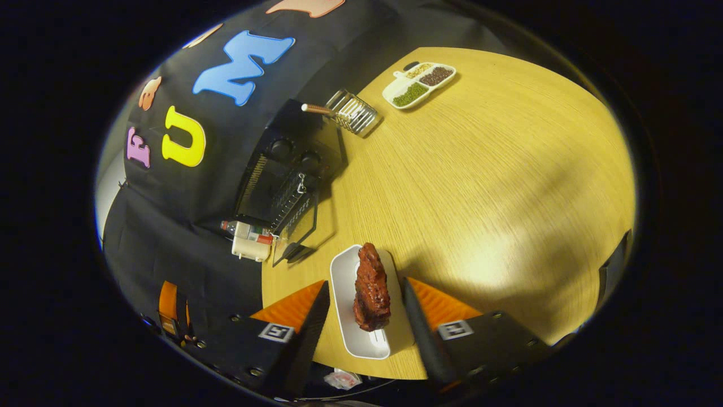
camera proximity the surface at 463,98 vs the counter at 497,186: the counter at 497,186
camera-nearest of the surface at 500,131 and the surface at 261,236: the surface at 500,131
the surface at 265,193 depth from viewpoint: 46.1cm
